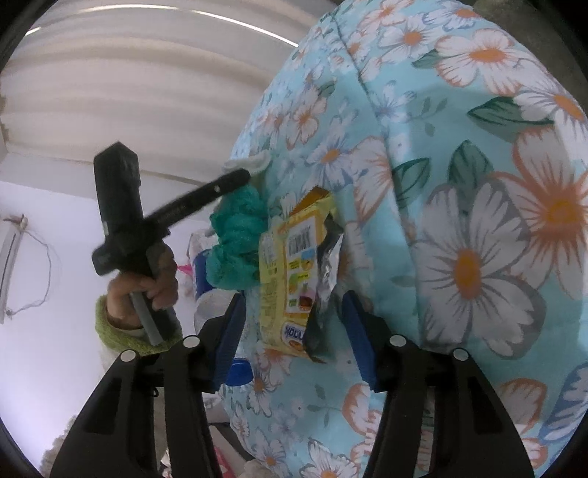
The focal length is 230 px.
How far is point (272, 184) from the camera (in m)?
0.24
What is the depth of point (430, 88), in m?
0.09
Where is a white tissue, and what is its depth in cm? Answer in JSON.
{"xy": [250, 162], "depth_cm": 28.1}
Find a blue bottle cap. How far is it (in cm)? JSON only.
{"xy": [239, 371], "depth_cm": 18.2}
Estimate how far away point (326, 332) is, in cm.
12.8
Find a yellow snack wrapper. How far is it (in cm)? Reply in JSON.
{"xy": [290, 272], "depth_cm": 13.7}
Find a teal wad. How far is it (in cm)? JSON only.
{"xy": [235, 243], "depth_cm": 21.3}
